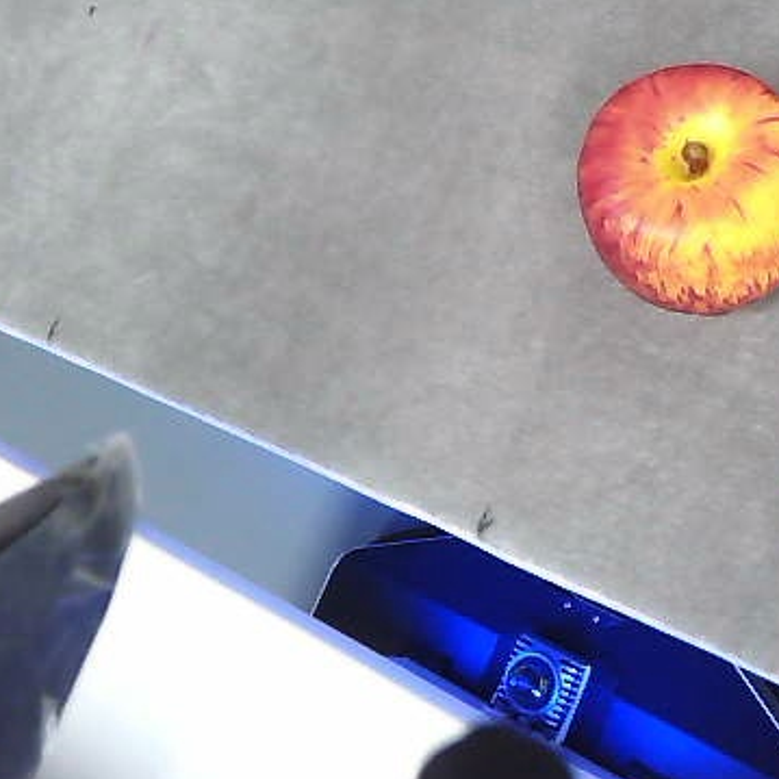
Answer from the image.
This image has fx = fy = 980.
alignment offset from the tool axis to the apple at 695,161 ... 62 millimeters right; 4 millimeters up
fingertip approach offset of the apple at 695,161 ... 159 millimeters
